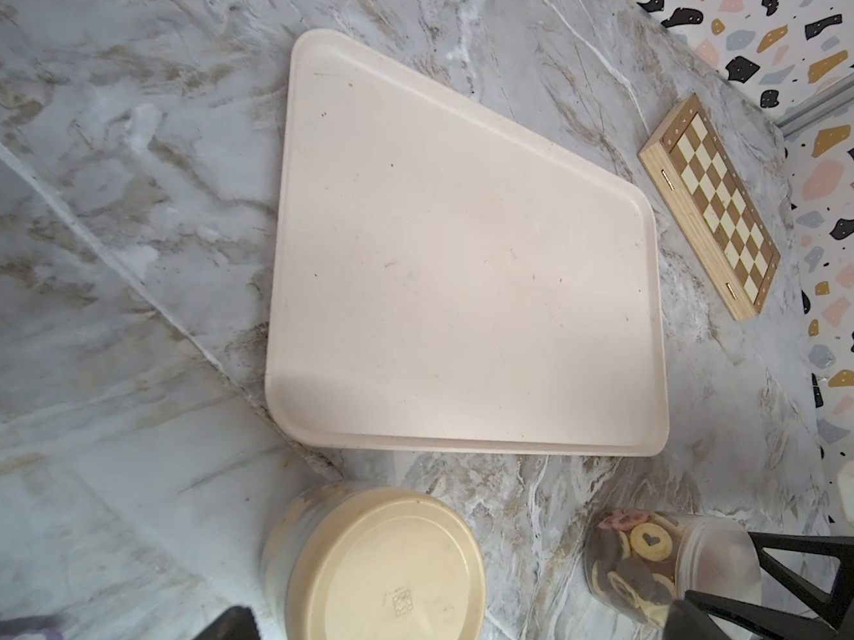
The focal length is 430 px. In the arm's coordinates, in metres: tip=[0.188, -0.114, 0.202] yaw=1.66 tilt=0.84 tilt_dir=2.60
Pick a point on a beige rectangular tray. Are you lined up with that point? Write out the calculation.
Beige rectangular tray: at (466, 319)
Going straight down, the gripper lands at: (345, 560)
Offset right in the image: about 0.122 m
Offset up in the image: about 0.134 m
Image right, in the arm's axes = (cos(yaw), sin(yaw)) = (cos(1.66), sin(1.66)) = (-0.089, 0.996)
Image up, in the arm's axes = (-sin(yaw), cos(yaw)) = (-0.996, -0.089)
Move = offset right * image right + offset up * image up = 0.122 * (-0.089, 0.996) + 0.134 * (-0.996, -0.089) = (-0.144, 0.110) m
New position = tip + move = (0.188, -0.114) + (-0.144, 0.110) = (0.044, -0.004) m
Length of the move = sqrt((-0.144)^2 + 0.110^2) = 0.181 m
Lined up (within 0.02 m)? 0.181 >= 0.02, so no
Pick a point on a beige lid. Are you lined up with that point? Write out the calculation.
Beige lid: at (389, 575)
Going straight down, the gripper lands at: (345, 560)
Offset right in the image: about 0.017 m
Offset up in the image: about -0.008 m
Image right, in the arm's axes = (cos(yaw), sin(yaw)) = (cos(1.66), sin(1.66)) = (-0.089, 0.996)
Image up, in the arm's axes = (-sin(yaw), cos(yaw)) = (-0.996, -0.089)
Move = offset right * image right + offset up * image up = 0.017 * (-0.089, 0.996) + (-0.008) * (-0.996, -0.089) = (0.006, 0.018) m
New position = tip + move = (0.188, -0.114) + (0.006, 0.018) = (0.194, -0.096) m
Length of the move = sqrt(0.006^2 + 0.018^2) = 0.019 m
Lined up (within 0.02 m)? 0.019 < 0.02, so yes
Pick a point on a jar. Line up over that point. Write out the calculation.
Jar: at (656, 555)
Going straight down, the gripper lands at: (345, 560)
Offset right in the image: about 0.241 m
Offset up in the image: about -0.031 m
Image right, in the arm's axes = (cos(yaw), sin(yaw)) = (cos(1.66), sin(1.66)) = (-0.089, 0.996)
Image up, in the arm's axes = (-sin(yaw), cos(yaw)) = (-0.996, -0.089)
Move = offset right * image right + offset up * image up = 0.241 * (-0.089, 0.996) + (-0.031) * (-0.996, -0.089) = (0.009, 0.243) m
New position = tip + move = (0.188, -0.114) + (0.009, 0.243) = (0.197, 0.129) m
Length of the move = sqrt(0.009^2 + 0.243^2) = 0.243 m
Lined up before moving (within 0.02 m)? 0.243 >= 0.02, so no
